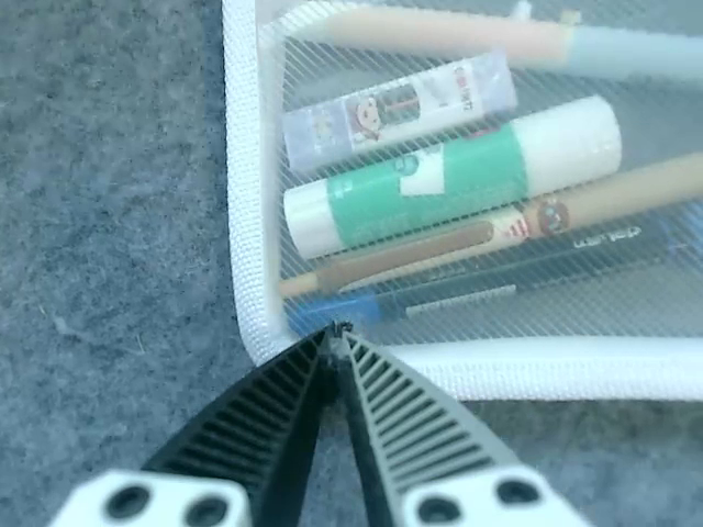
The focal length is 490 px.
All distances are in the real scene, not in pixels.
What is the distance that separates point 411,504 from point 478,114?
10.8 cm

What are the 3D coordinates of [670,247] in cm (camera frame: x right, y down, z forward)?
(8.3, -0.4, 12.9)

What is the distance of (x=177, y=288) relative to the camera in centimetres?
15.6

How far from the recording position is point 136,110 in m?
0.167

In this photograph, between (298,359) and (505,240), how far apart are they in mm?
65

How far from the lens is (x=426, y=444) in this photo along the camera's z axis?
90mm

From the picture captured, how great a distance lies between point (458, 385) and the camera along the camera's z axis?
13.3cm

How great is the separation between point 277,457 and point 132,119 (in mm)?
128

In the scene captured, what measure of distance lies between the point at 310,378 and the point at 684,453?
9.5 centimetres

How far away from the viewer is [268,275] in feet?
0.487

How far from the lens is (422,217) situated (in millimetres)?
141

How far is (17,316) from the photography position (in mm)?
167

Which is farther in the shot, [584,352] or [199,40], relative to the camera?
[199,40]

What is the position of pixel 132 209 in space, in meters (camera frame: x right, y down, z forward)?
(-0.071, -0.018, 0.163)

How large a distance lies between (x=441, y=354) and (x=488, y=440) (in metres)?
0.049

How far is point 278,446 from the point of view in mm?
92

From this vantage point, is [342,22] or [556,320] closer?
[556,320]

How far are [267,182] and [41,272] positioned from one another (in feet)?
0.275

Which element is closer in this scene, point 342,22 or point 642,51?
point 642,51

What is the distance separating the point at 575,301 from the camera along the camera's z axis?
13.2 centimetres

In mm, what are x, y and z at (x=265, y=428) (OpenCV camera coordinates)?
(-17, 32, 96)
